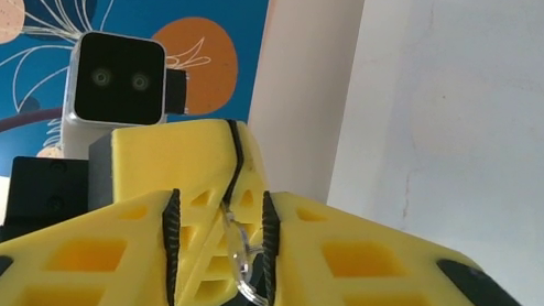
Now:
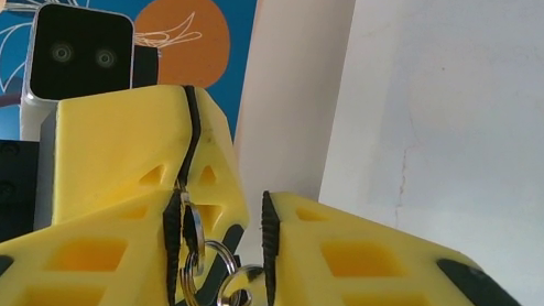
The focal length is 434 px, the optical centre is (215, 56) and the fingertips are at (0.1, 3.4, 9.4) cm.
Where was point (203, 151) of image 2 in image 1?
[244, 177]
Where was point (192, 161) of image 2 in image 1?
[235, 186]
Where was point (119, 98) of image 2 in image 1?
[172, 130]
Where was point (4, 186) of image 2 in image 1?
[55, 201]
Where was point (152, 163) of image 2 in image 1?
[202, 188]
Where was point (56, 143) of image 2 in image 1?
[113, 167]
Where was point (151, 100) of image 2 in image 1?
[201, 133]
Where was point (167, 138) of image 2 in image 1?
[216, 166]
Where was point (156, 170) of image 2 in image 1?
[205, 193]
